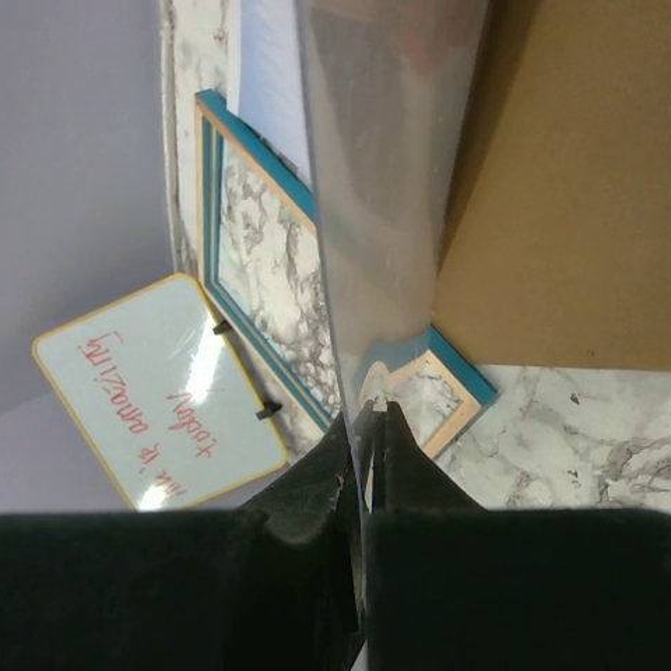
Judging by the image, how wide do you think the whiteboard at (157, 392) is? Approximately 273 millimetres.
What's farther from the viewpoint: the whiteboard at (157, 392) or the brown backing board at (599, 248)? The whiteboard.
